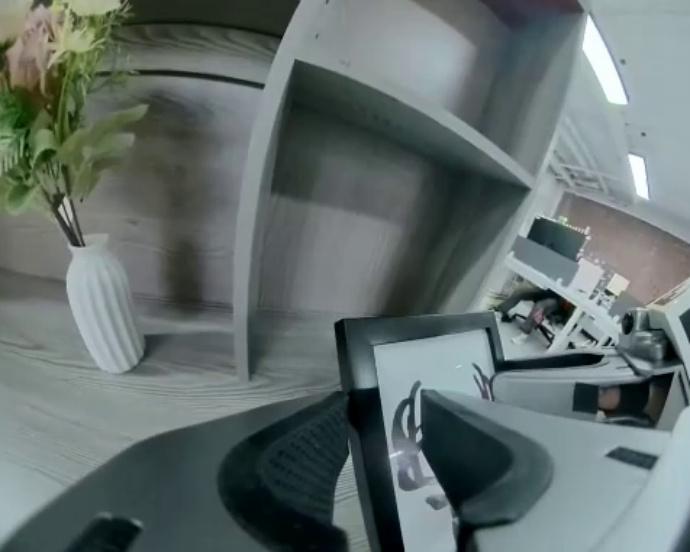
Question: If you measured from the camera, would the surface at [315, 273] or the surface at [541, 389] be closer?
[a] the surface at [541, 389]
[b] the surface at [315, 273]
Answer: [a]

Question: how far away is the surface at [193, 296] from the camera in this shot
[a] 0.294 m
[b] 0.184 m
Answer: [a]

Question: distance from camera to the surface at [321, 322]?
[a] 0.702 m
[b] 0.481 m
[c] 0.329 m
[d] 1.026 m
Answer: [c]

Question: The surface at [383, 186] or the surface at [554, 325], which one's closer?
[a] the surface at [554, 325]
[b] the surface at [383, 186]
Answer: [b]

Question: The surface at [315, 247] is how far from the camera?
[a] 0.095 m
[b] 0.170 m
[c] 0.302 m
[d] 0.538 m
Answer: [c]

Question: Give me the direct distance from the surface at [321, 322] to the surface at [315, 247].
[a] 0.113 m
[b] 0.198 m
Answer: [a]

